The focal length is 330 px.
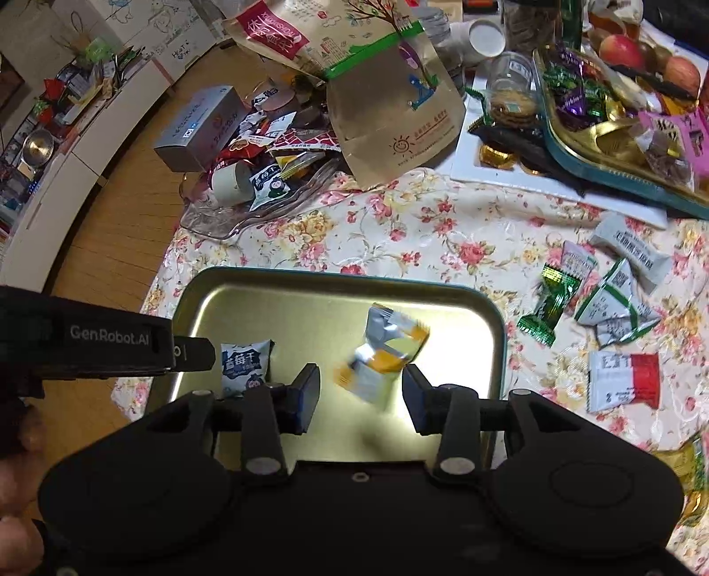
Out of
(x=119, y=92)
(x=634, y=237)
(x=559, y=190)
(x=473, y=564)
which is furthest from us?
(x=119, y=92)

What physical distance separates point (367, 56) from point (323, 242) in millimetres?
184

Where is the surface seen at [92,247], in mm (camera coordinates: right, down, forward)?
(-1216, -198, 1106)

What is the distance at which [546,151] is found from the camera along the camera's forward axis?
256 millimetres

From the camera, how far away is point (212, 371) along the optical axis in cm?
29.6

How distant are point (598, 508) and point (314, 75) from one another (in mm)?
324

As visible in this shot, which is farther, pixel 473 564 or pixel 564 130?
pixel 564 130

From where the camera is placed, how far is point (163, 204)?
3.303ft

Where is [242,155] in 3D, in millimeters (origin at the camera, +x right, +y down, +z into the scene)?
(-142, -159, 347)

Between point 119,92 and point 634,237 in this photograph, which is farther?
point 119,92

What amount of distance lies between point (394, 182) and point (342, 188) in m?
0.054

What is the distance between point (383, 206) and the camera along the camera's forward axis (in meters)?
0.289

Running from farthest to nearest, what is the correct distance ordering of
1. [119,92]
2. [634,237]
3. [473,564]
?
[119,92], [634,237], [473,564]

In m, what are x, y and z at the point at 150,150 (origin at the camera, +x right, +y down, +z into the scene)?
(-1.032, -0.682, 1.256)

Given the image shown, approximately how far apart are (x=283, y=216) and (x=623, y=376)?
1.135 ft

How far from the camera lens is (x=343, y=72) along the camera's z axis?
0.246m

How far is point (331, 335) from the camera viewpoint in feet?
0.918

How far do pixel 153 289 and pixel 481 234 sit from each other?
380mm

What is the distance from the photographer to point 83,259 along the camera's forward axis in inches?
43.17

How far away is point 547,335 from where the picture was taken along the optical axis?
0.228 m

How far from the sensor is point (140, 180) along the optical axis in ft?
3.815

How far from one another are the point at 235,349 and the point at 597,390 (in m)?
0.302

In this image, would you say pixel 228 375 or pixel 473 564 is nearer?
pixel 473 564
